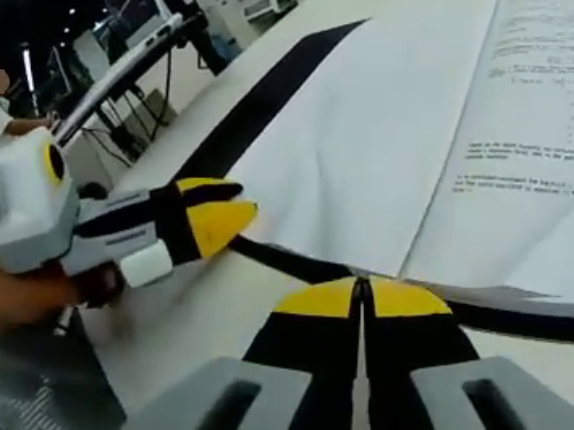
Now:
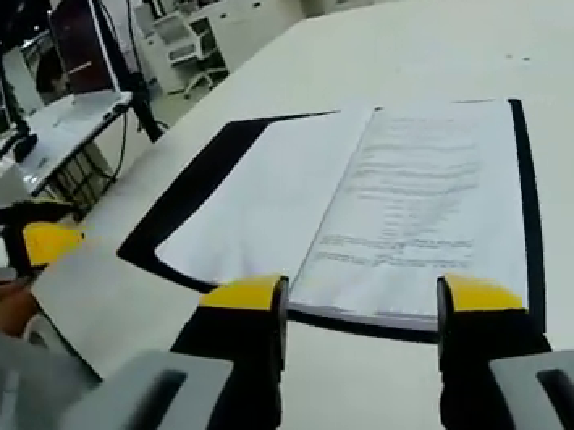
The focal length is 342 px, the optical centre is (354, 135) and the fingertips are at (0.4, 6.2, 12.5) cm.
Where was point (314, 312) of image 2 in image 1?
[477, 302]
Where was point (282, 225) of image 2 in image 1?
[397, 125]
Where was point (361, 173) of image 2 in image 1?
[509, 51]
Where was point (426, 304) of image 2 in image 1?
out of view
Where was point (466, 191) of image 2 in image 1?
out of view
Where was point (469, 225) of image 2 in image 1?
out of view
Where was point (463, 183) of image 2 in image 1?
out of view
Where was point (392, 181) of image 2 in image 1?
[561, 59]
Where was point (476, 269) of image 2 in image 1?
out of view
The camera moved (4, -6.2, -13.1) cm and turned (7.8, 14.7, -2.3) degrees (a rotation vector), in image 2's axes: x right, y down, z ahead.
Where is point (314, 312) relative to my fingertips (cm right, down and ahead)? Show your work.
Match in image 1: (477, 302)
Lens distortion: too large to triangulate
Depth ≈ 24.2 cm
Right of the camera ≈ -3.2 cm
Down from the camera ≈ 13.9 cm
Offset = (right, down, depth) − fingertips = (-3.2, 13.9, 24.2) − (0.4, 6.2, 12.5) = (-3.6, 7.7, 11.7) cm
If I closed now, would that point be between the fingertips? no
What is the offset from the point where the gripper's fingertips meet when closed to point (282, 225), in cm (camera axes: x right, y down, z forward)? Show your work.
Match in image 1: (397, 125)
Lens distortion: too large to triangulate
Depth ≈ 32.9 cm
Right of the camera ≈ -7.3 cm
Down from the camera ≈ 9.0 cm
Offset = (right, down, depth) − fingertips = (-7.3, 9.0, 32.9) − (0.4, 6.2, 12.5) = (-7.7, 2.8, 20.4) cm
If I closed now, would that point be between the fingertips? no
